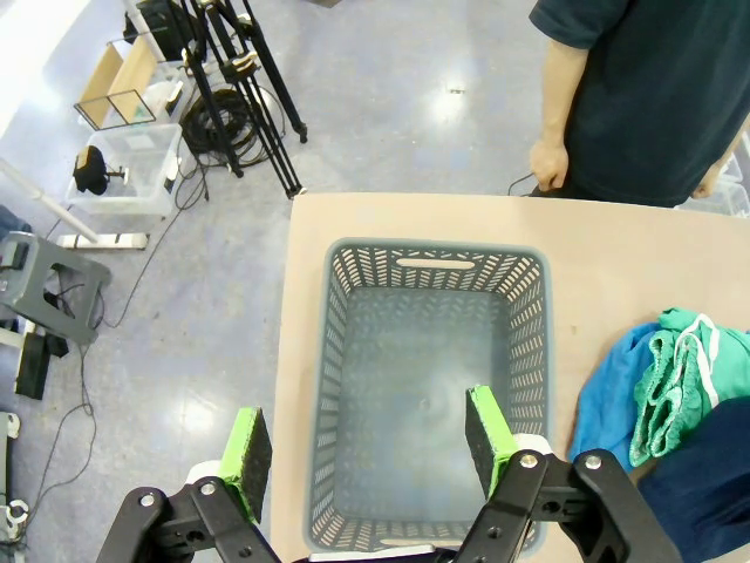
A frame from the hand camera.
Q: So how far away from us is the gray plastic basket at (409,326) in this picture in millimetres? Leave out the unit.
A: 509
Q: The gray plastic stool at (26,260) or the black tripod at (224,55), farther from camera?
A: black tripod
